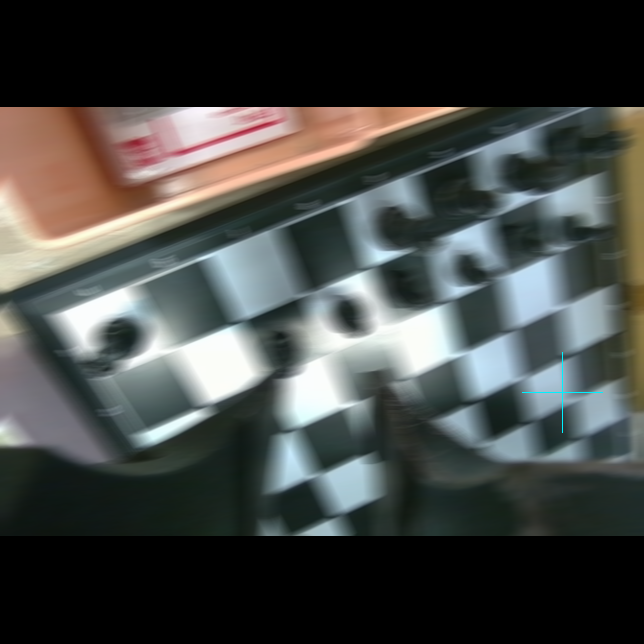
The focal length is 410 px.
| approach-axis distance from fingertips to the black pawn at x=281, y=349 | 1.3 inches |
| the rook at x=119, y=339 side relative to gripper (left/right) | left |
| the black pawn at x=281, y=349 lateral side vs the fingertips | left |
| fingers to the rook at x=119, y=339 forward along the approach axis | 0.7 inches |
